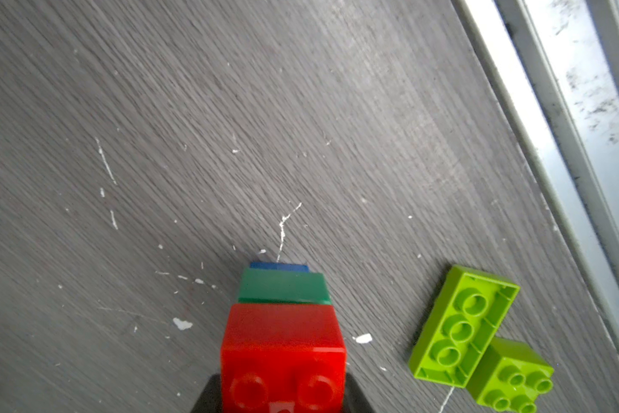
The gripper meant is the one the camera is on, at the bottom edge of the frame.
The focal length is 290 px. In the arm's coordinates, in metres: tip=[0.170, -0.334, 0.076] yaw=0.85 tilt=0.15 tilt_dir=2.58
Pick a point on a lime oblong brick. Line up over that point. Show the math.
Lime oblong brick: at (477, 295)
Where the gripper would land: (276, 391)
Gap right in the image ≈ 0.106 m
Gap up in the image ≈ -0.003 m
Image right, in the arm's axes = (cos(yaw), sin(yaw)) = (cos(0.85), sin(0.85)) = (0.660, 0.751)
Image up, in the arm's axes = (-sin(yaw), cos(yaw)) = (-0.751, 0.660)
Move = gap right × image right + gap up × image up = 0.106 × (0.660, 0.751) + (-0.003) × (-0.751, 0.660) = (0.072, 0.078) m
Target = tip + move = (0.170, -0.334) + (0.072, 0.078) = (0.242, -0.256) m
Length of the move = √(0.072² + 0.078²) = 0.106 m
Lined up already (within 0.02 m)? 0.106 ≥ 0.02, so no
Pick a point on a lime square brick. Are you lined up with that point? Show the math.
Lime square brick: at (511, 376)
Where the gripper would land: (276, 391)
Gap right in the image ≈ 0.123 m
Gap up in the image ≈ -0.040 m (as if seen from straight overhead; perspective puts the point's pixel above the landing spot)
Image right, in the arm's axes = (cos(yaw), sin(yaw)) = (cos(0.85), sin(0.85)) = (0.660, 0.751)
Image up, in the arm's axes = (-sin(yaw), cos(yaw)) = (-0.751, 0.660)
Move = gap right × image right + gap up × image up = 0.123 × (0.660, 0.751) + (-0.040) × (-0.751, 0.660) = (0.111, 0.066) m
Target = tip + move = (0.170, -0.334) + (0.111, 0.066) = (0.281, -0.268) m
Length of the move = √(0.111² + 0.066²) = 0.129 m
Lined up (within 0.02 m)? 0.129 ≥ 0.02, so no
